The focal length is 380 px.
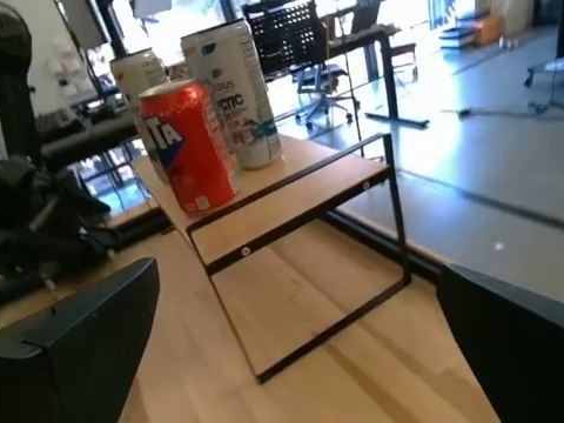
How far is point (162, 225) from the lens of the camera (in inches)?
27.98

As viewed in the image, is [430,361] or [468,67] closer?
[430,361]

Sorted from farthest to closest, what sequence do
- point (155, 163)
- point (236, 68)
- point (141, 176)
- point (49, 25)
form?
point (49, 25), point (141, 176), point (155, 163), point (236, 68)

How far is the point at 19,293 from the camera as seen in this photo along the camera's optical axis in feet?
1.99

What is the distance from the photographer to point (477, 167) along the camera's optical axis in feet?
7.96

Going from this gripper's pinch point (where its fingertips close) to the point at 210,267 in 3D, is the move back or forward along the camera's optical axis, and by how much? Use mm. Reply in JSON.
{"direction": "forward", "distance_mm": 195}

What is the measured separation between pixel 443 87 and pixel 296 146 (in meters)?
3.85

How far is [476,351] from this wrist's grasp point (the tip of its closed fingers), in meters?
0.05

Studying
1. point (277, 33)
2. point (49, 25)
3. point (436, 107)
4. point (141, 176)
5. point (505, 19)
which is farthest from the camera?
point (505, 19)

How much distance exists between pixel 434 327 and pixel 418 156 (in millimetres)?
2587

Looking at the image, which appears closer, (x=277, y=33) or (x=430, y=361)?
(x=430, y=361)

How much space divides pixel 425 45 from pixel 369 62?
4.382ft

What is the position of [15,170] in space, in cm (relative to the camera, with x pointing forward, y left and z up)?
(49.0, 35.4, 5.4)

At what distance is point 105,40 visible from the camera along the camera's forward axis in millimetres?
983

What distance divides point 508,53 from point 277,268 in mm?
4758

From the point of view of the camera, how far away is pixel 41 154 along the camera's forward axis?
61.0 cm

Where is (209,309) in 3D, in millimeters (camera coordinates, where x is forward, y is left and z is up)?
(480, 92, -124)

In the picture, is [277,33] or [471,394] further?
[277,33]

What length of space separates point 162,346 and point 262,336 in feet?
0.40

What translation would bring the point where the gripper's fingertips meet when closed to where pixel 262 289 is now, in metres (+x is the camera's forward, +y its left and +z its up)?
(0.377, 0.032, -0.081)

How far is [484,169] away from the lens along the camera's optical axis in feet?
7.79

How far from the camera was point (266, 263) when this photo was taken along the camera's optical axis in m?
0.54

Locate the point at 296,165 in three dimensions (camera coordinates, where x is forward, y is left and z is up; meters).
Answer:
(0.426, -0.016, 0.052)

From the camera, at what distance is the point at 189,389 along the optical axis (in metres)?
0.38

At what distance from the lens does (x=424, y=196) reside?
7.525 ft

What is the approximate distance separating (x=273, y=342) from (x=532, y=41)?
16.931 feet

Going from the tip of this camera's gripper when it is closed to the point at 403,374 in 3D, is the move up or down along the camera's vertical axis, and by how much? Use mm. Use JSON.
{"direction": "down", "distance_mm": 126}
